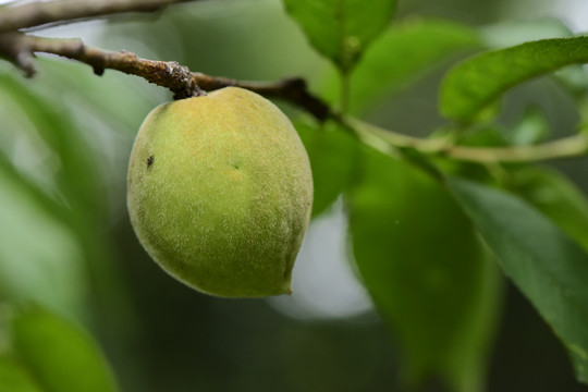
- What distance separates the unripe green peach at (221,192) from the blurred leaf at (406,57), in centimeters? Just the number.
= 13.8
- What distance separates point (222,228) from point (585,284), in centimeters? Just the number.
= 9.9
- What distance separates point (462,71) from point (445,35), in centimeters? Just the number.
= 5.9
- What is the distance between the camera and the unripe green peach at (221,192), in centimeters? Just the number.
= 21.0
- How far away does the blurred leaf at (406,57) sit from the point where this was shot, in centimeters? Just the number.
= 33.0
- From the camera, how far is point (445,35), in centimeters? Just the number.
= 32.2
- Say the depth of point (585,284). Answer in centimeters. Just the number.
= 25.2
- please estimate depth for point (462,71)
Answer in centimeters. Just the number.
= 26.6
